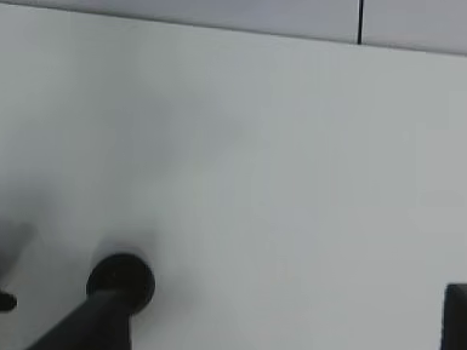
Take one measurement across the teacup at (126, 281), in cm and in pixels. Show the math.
True size ≈ 4.9 cm
Opposite edges: (95, 268), (153, 293)
Size in the image = √((153 − 95)² + (293 − 268)²) = 63 px
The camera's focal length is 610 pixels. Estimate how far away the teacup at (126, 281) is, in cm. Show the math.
Distance from the camera = focal length × true size / size in the image = 610 × 4.9 / 63 = 47.4 cm
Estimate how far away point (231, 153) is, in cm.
53.5
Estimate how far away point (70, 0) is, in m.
0.562
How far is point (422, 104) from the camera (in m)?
0.545
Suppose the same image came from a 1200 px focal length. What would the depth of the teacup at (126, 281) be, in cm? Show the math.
Distance from the camera = focal length × true size / size in the image = 1200 × 4.9 / 63 = 93.3 cm
